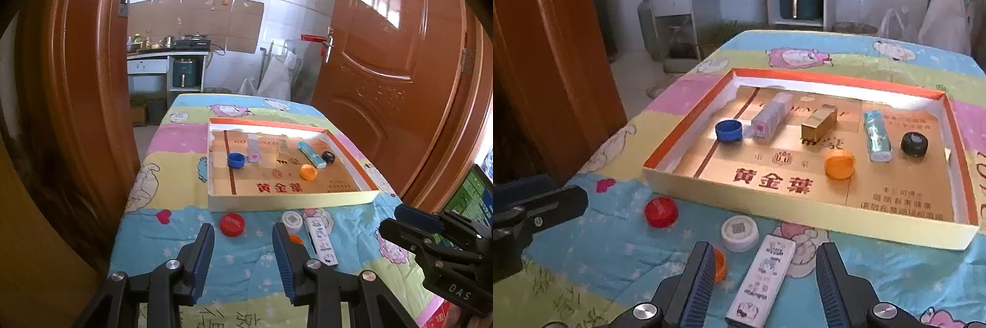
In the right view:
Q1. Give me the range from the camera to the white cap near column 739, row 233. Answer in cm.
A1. About 24.7 cm.

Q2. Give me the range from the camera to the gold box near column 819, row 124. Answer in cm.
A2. About 33.3 cm.

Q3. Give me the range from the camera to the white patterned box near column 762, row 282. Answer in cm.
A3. About 21.4 cm.

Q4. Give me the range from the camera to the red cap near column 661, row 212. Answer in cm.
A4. About 26.7 cm.

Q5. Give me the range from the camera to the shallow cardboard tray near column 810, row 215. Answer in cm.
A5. About 24.9 cm.

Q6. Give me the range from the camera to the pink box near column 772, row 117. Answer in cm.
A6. About 35.2 cm.

